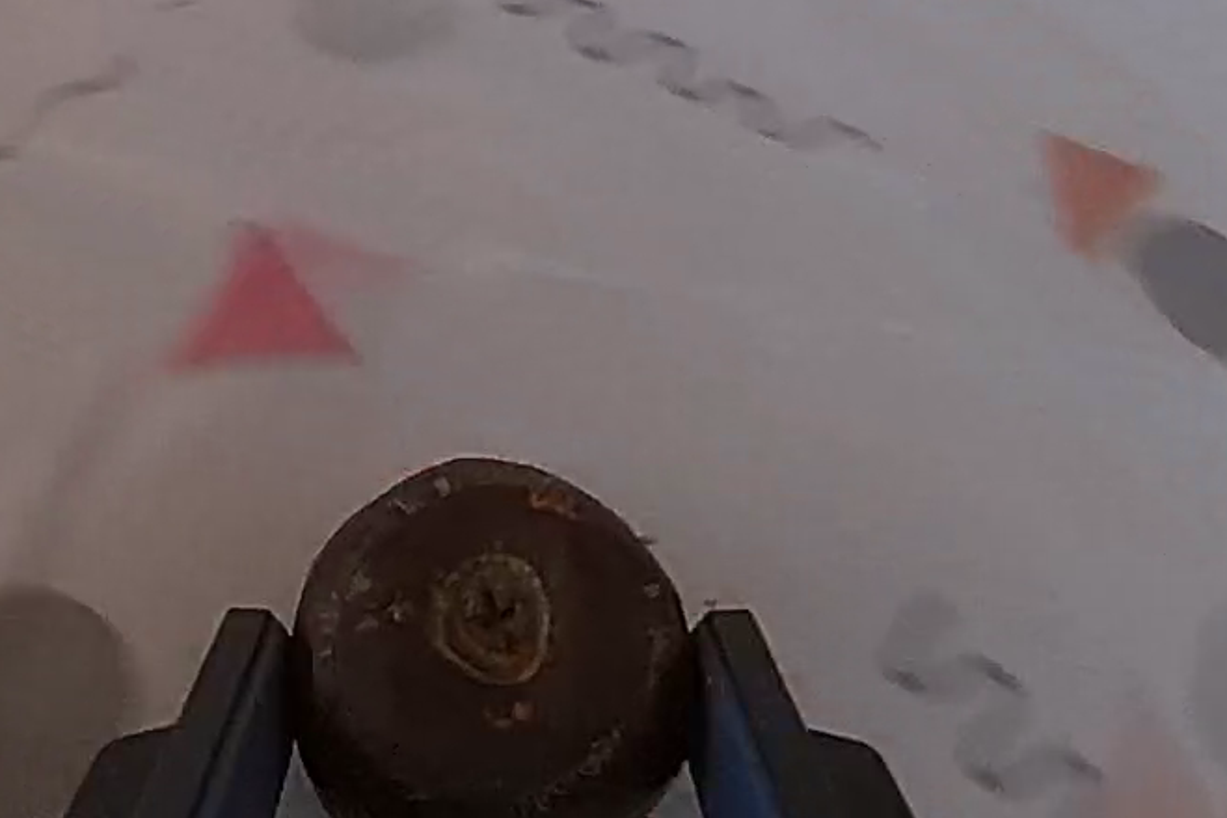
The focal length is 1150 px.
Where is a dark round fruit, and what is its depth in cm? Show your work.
Position in the image: (494, 703)
Edges: (300, 668), (691, 668)
Size in pixels = 691 − 300 = 391 px
Physical size ≈ 3.9 cm
Depth = focal length × physical size ÷ size in pixels = 1150 × 3.9 ÷ 391 = 11.5 cm
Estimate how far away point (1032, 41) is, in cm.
19.4
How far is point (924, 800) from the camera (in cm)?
12.3
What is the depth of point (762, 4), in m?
0.199
